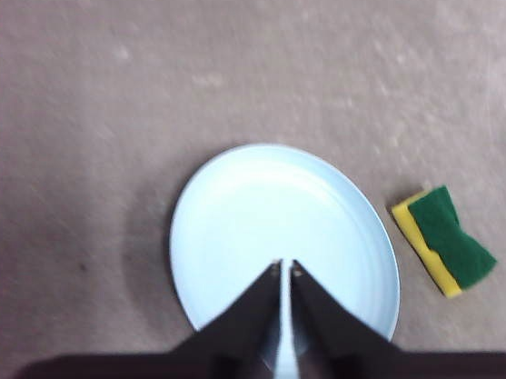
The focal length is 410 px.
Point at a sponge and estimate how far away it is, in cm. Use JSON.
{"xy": [455, 260], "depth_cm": 41.1}
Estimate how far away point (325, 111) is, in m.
0.466
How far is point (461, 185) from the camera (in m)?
0.523
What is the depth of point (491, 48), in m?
0.775
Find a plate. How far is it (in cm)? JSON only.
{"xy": [262, 204], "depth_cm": 35.8}
